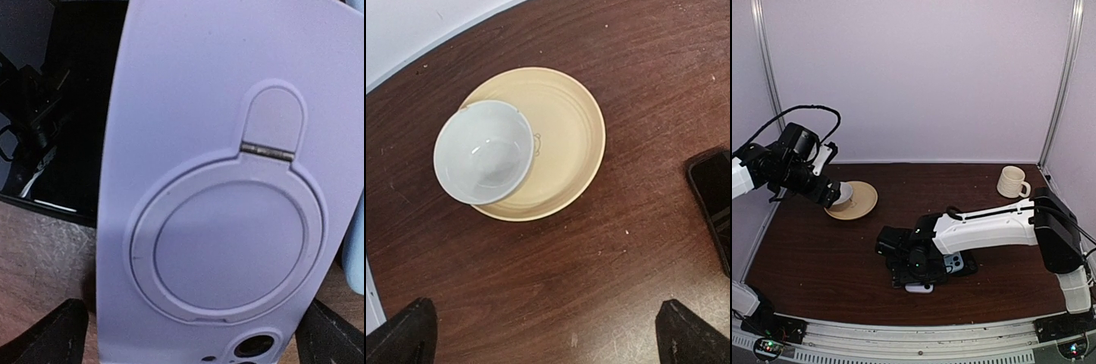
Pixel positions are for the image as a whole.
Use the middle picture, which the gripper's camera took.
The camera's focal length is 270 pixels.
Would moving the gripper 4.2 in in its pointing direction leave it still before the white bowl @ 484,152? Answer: yep
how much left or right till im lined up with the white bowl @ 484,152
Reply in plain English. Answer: That's 3.1 in left.
